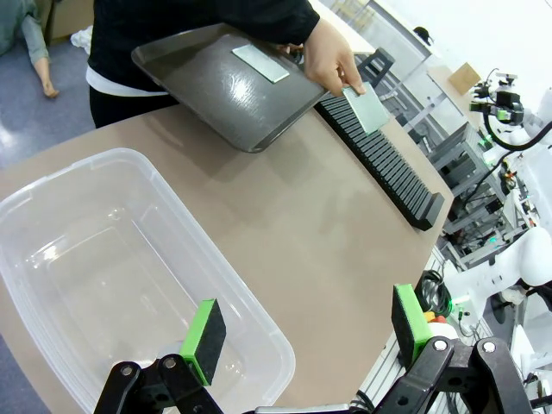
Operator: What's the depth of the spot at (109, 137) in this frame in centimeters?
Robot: 44.6 centimetres.
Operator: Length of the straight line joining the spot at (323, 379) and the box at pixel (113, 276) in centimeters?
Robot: 33.8 centimetres.
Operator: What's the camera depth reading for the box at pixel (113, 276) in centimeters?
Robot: 35.5 centimetres.
